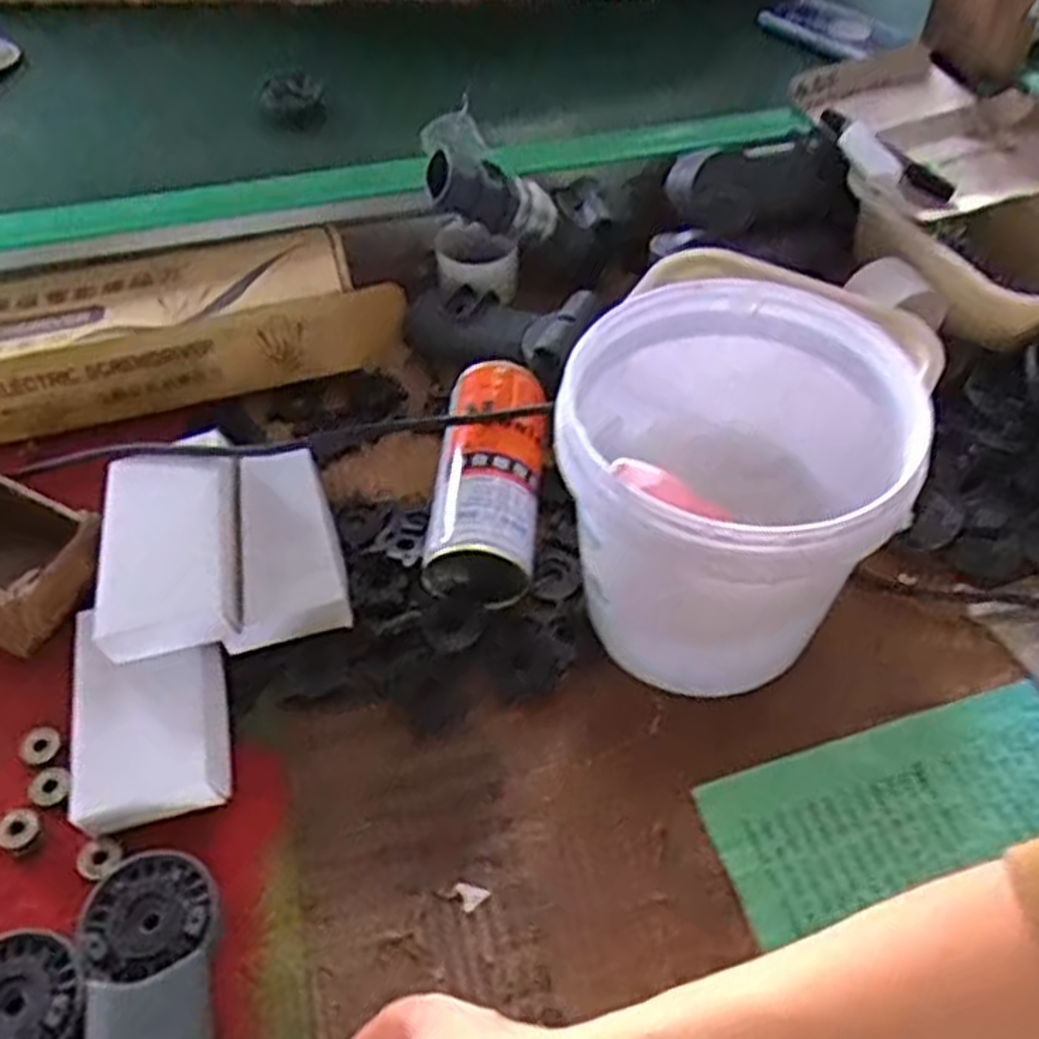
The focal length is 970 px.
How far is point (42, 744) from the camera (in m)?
0.55
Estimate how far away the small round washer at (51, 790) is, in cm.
54.0
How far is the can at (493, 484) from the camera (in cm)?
63.1
